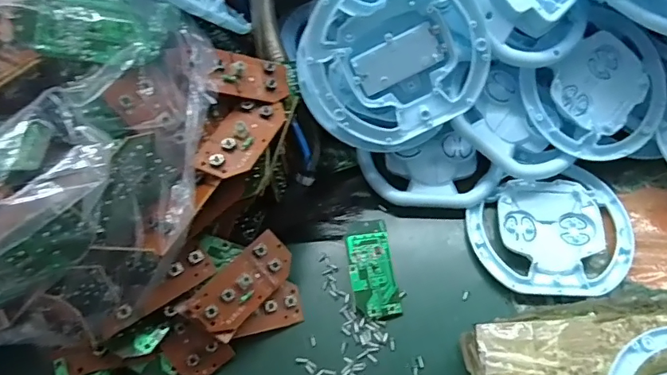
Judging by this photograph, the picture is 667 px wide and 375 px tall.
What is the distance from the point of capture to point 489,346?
0.262 metres

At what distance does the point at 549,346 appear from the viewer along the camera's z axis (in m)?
0.258

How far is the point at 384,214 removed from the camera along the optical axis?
328 mm

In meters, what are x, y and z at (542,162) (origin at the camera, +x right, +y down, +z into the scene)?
(0.144, -0.017, 0.320)

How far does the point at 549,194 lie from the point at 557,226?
0.88 inches

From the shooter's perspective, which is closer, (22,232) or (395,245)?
(22,232)

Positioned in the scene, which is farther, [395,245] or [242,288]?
[395,245]

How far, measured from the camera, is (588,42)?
315mm

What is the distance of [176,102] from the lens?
10.35 inches

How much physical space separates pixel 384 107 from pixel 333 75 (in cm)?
3.8

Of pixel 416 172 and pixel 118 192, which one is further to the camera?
pixel 416 172

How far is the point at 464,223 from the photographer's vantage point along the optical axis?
0.316 meters

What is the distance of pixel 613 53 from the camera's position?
1.033ft

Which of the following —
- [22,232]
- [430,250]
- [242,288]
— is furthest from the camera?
[430,250]

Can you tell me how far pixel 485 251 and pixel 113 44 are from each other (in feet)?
0.786

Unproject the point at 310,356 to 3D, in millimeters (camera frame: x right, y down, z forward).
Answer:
(-12, 98, 290)

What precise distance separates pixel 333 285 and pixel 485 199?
0.116 metres

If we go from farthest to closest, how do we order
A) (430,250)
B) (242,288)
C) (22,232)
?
(430,250) > (242,288) > (22,232)

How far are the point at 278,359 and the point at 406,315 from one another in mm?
80

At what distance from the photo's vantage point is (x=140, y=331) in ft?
0.927

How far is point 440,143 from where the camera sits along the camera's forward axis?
33.6 centimetres

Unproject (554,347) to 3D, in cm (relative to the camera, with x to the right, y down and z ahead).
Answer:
(12.1, 8.8, 25.8)

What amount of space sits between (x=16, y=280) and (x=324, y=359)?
157 mm
